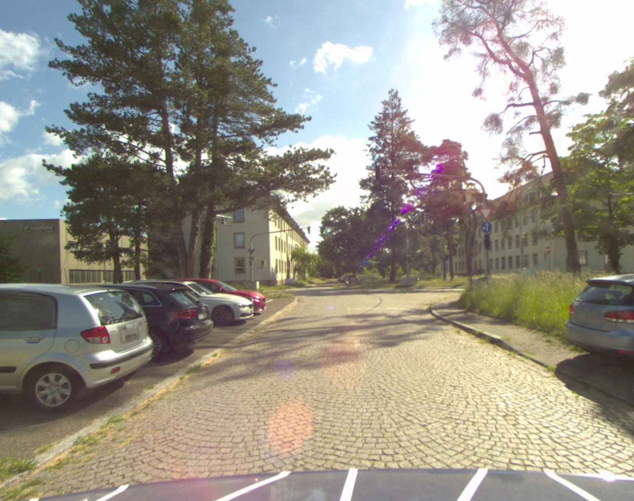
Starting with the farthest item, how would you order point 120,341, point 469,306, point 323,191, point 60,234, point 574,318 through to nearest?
point 60,234 > point 323,191 > point 469,306 > point 574,318 > point 120,341

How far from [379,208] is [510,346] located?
39083 mm

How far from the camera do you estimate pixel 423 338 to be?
9.40m

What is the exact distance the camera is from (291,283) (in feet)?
176

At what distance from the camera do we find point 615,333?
5156 mm

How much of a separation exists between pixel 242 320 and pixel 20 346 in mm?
8118

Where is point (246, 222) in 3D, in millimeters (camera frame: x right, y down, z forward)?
(-9325, -3644, 54590)

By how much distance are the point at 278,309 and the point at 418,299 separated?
886 centimetres

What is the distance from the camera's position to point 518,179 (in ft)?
72.2

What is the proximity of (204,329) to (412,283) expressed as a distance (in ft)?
116

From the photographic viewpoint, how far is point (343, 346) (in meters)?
8.68

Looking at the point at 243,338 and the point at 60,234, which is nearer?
the point at 243,338

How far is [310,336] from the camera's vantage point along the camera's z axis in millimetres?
10419

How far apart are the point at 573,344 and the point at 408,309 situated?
450 inches

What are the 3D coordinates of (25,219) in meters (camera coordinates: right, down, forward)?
(-39.09, -3.99, 56.76)

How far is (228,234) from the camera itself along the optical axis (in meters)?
54.7

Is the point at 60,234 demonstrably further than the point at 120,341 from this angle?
Yes

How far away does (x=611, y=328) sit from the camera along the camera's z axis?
205 inches

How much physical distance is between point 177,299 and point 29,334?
353 cm

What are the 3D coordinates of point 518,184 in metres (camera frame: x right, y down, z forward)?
(12.10, -3.93, 21.99)

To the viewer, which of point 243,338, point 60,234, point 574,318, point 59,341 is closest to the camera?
point 59,341

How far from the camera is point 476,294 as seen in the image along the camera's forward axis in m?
14.7

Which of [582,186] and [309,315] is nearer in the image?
[309,315]
